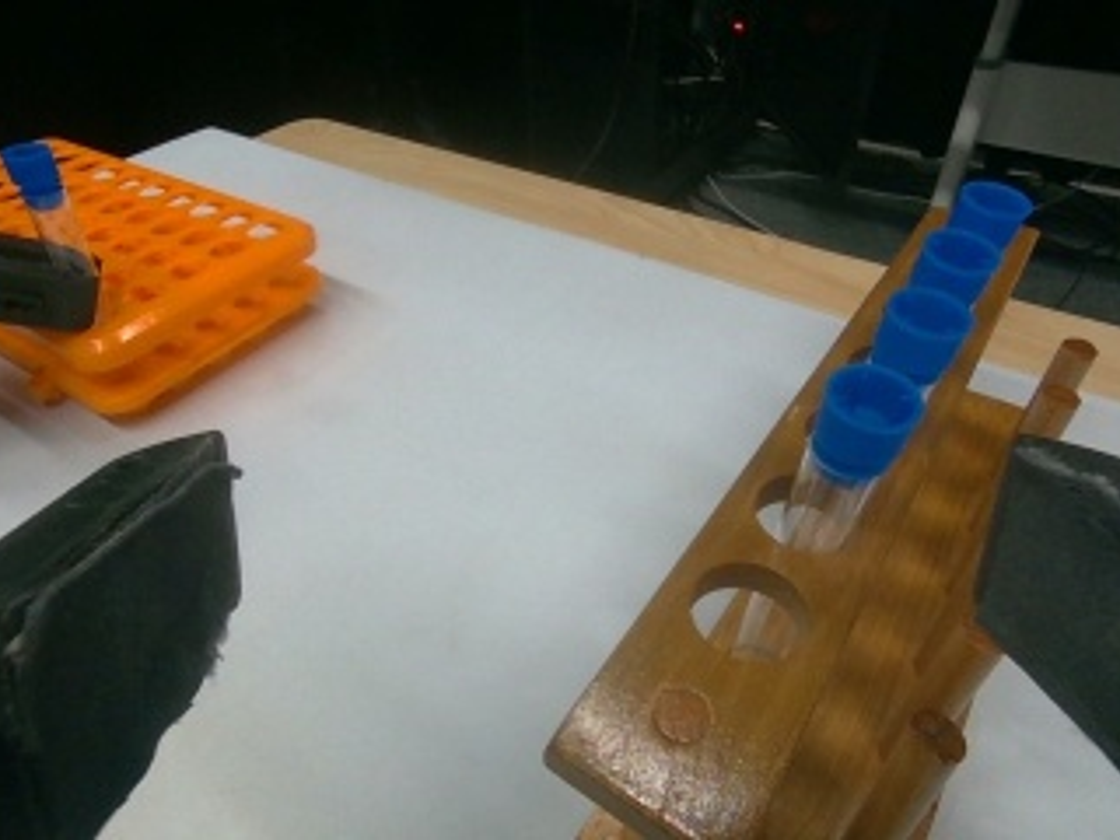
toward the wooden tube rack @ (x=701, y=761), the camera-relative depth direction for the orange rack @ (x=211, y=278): closer
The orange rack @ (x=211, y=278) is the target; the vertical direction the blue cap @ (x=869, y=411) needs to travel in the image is up.
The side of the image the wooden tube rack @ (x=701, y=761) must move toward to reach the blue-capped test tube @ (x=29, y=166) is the left.
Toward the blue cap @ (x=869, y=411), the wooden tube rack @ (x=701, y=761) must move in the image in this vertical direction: up.
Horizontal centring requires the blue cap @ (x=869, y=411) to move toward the left.
